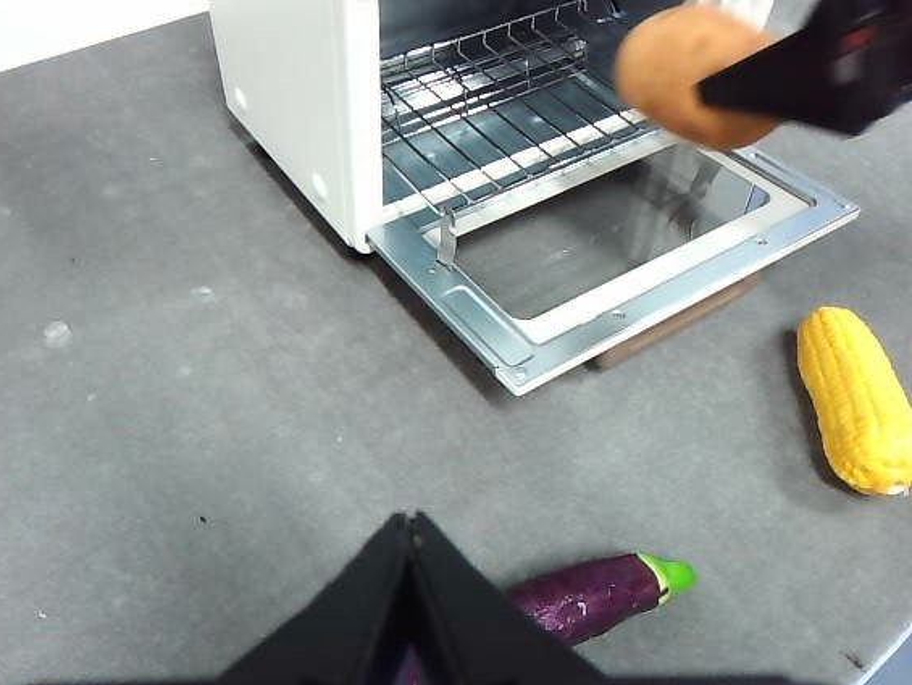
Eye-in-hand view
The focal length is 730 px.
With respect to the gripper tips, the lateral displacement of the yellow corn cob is 9.5 in right.
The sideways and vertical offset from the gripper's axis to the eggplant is 2.9 in right and 5.1 in down.
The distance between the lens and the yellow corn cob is 15.4 in.
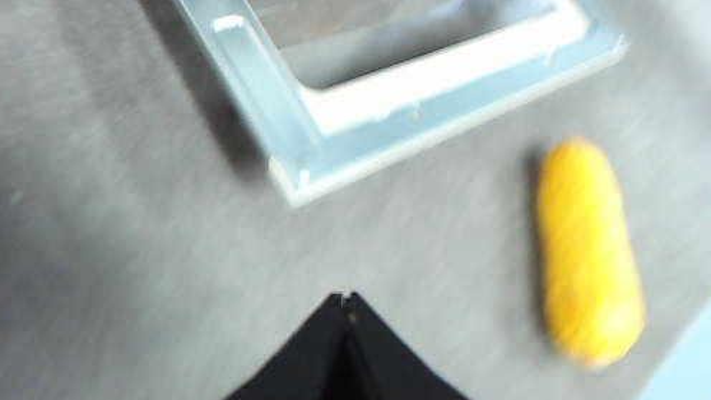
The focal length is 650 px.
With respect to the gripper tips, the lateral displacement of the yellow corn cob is 5.1 in right.
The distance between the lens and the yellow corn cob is 13.4 in.
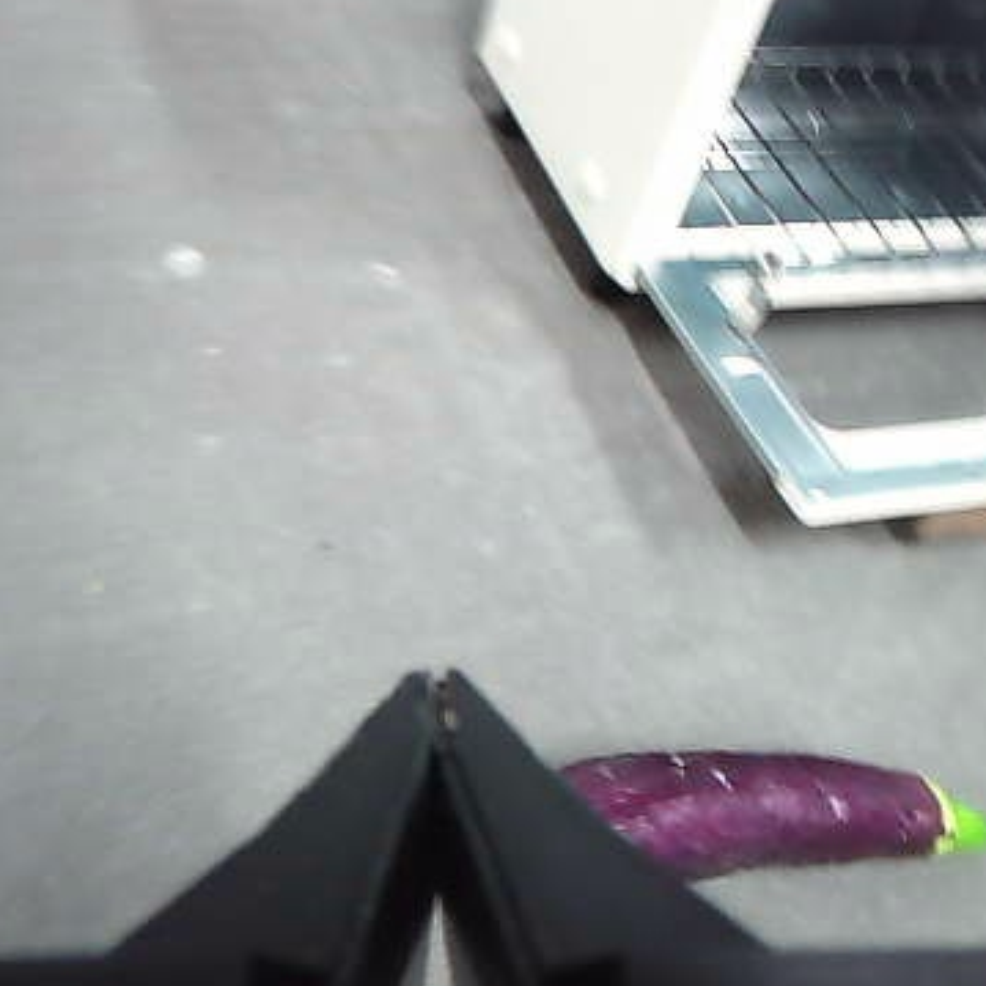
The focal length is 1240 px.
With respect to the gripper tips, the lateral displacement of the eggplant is 3.3 in right.
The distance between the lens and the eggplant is 14.8 in.
